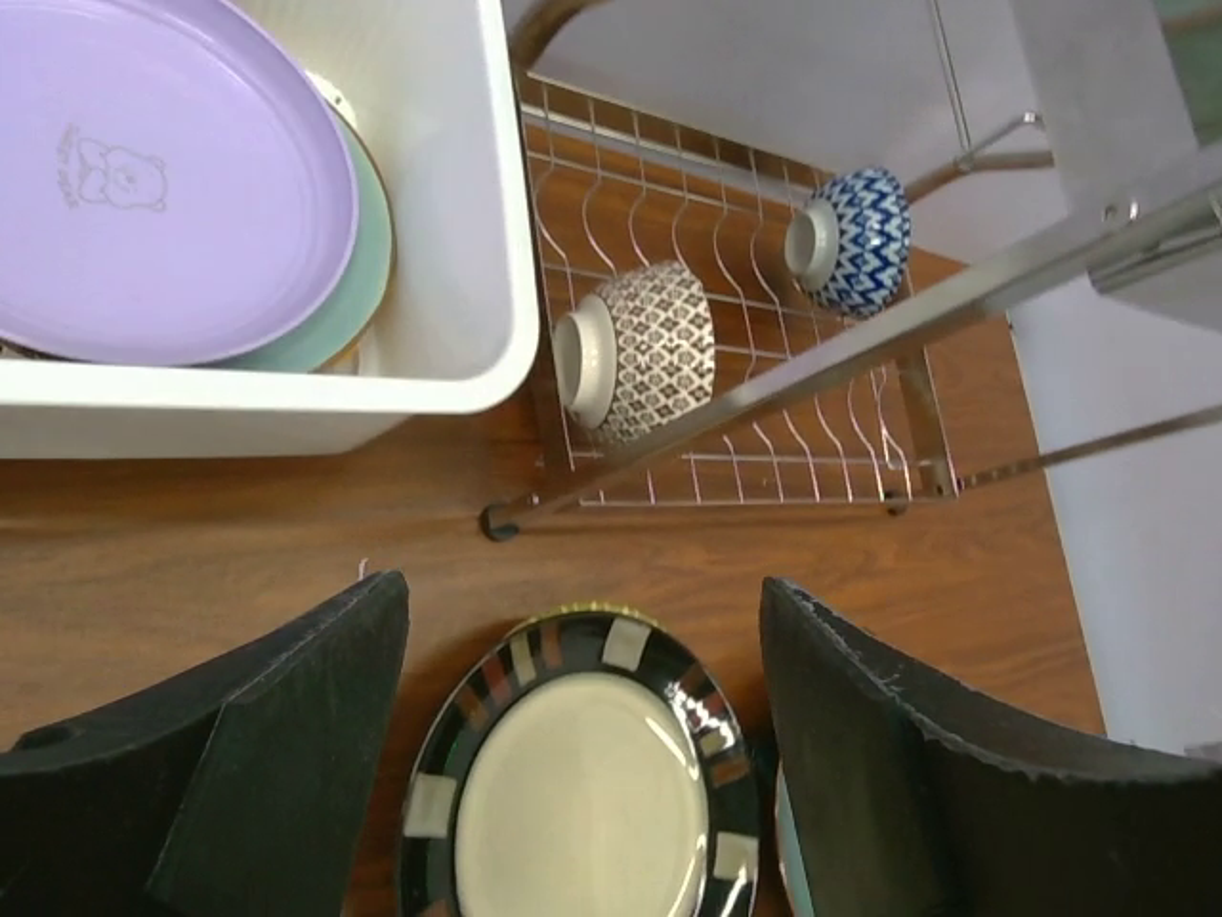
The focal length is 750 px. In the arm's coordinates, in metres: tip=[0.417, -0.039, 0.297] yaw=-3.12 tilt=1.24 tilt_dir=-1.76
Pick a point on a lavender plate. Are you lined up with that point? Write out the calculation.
Lavender plate: pixel (180, 180)
Where the gripper would land if lowered vertically: (307, 669)
Offset right in the picture ≈ -0.095 m
Offset up in the picture ≈ 0.211 m
Picture right, in the arm's axes = (cos(yaw), sin(yaw)) = (cos(-3.12), sin(-3.12)) = (-1.000, -0.022)
Picture up, in the arm's axes = (-sin(yaw), cos(yaw)) = (0.022, -1.000)
Move = offset right × picture right + offset up × picture up = -0.095 × (-1.000, -0.022) + 0.211 × (0.022, -1.000) = (0.100, -0.209) m
New position = tip + move = (0.417, -0.039) + (0.100, -0.209) = (0.517, -0.248) m
Distance to move = √(0.100² + (-0.209)²) = 0.232 m
Lined up (within 0.02 m)? 0.232 ≥ 0.02, so no
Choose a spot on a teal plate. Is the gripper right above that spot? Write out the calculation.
Teal plate: pixel (340, 319)
Where the gripper would land if lowered vertically: (307, 669)
Offset right in the picture ≈ -0.019 m (as if seen from straight overhead; perspective puts the point's pixel right of the landing spot)
Offset up in the picture ≈ 0.158 m
Picture right, in the arm's axes = (cos(yaw), sin(yaw)) = (cos(-3.12), sin(-3.12)) = (-1.000, -0.022)
Picture up, in the arm's axes = (-sin(yaw), cos(yaw)) = (0.022, -1.000)
Move = offset right × picture right + offset up × picture up = -0.019 × (-1.000, -0.022) + 0.158 × (0.022, -1.000) = (0.022, -0.158) m
New position = tip + move = (0.417, -0.039) + (0.022, -0.158) = (0.439, -0.197) m
Distance to move = √(0.022² + (-0.158)²) = 0.160 m
Lined up (within 0.02 m)? 0.160 ≥ 0.02, so no
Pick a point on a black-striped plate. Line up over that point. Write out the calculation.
Black-striped plate: pixel (583, 784)
Where the gripper would land if lowered vertically: (307, 669)
Offset right in the picture ≈ 0.140 m
Offset up in the picture ≈ -0.056 m
Picture right, in the arm's axes = (cos(yaw), sin(yaw)) = (cos(-3.12), sin(-3.12)) = (-1.000, -0.022)
Picture up, in the arm's axes = (-sin(yaw), cos(yaw)) = (0.022, -1.000)
Move = offset right × picture right + offset up × picture up = 0.140 × (-1.000, -0.022) + (-0.056) × (0.022, -1.000) = (-0.141, 0.053) m
New position = tip + move = (0.417, -0.039) + (-0.141, 0.053) = (0.276, 0.014) m
Distance to move = √((-0.141)² + 0.053²) = 0.151 m
Lined up to begin with (within 0.02 m)? 0.151 ≥ 0.02, so no
